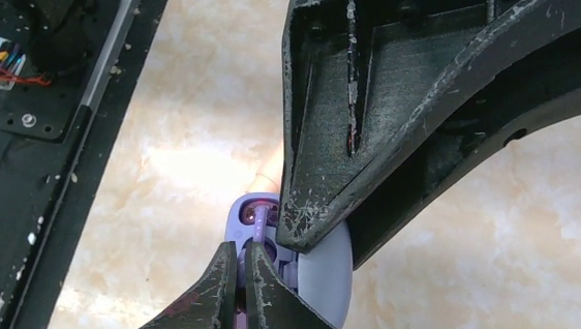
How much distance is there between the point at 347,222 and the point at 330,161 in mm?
34

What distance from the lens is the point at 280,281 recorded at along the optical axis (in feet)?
0.350

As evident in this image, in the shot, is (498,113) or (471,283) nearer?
(498,113)

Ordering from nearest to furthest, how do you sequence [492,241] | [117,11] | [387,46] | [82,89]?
[387,46], [492,241], [82,89], [117,11]

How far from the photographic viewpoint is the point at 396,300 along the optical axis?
395 millimetres

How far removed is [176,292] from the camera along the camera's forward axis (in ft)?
1.255

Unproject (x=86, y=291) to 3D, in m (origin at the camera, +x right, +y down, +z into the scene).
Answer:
(-0.181, 0.112, 0.376)

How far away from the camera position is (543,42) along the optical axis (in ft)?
0.418

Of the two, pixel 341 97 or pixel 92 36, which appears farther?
pixel 92 36

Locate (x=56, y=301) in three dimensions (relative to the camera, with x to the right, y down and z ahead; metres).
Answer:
(-0.208, 0.121, 0.373)

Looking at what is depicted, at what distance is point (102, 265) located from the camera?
0.387 m

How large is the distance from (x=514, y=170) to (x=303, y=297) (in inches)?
15.30

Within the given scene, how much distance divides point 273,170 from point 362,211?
9.70 inches

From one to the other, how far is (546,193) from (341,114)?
0.386 meters

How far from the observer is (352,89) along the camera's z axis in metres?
0.142

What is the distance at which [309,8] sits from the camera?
15.1 cm

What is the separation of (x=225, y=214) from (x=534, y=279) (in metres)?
0.288

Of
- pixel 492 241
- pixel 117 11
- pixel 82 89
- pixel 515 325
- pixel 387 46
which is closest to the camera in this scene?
pixel 387 46

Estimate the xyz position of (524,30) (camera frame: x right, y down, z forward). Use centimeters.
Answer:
(6.0, -3.4, 12.1)

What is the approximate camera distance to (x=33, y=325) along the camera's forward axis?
36.2cm

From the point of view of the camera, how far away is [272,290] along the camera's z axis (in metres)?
0.101

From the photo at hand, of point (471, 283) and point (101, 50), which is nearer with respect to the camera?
point (471, 283)

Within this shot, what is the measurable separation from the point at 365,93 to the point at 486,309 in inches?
13.01
